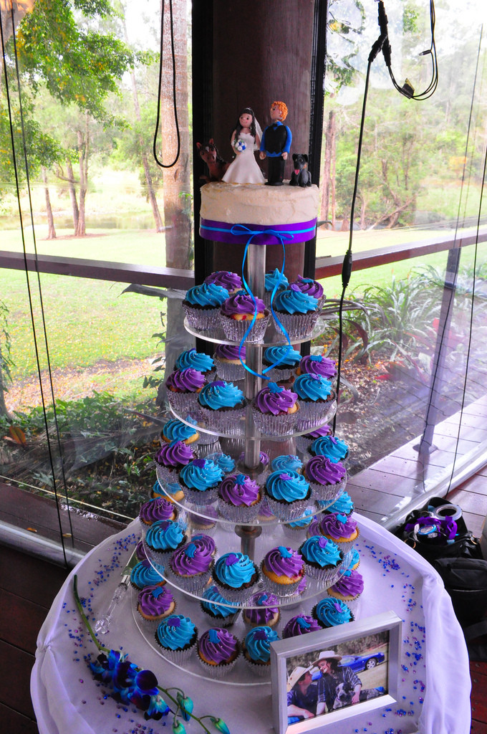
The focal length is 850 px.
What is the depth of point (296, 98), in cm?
151.7
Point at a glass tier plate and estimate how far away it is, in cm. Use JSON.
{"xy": [235, 629], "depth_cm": 142.2}
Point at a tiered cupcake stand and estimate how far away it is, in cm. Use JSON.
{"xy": [261, 526], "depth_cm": 143.9}
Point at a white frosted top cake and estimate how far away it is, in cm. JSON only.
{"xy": [258, 210], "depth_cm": 119.6}
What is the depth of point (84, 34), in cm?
158.4
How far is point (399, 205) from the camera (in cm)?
194.2
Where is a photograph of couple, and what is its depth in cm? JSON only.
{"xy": [334, 680], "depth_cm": 122.7}
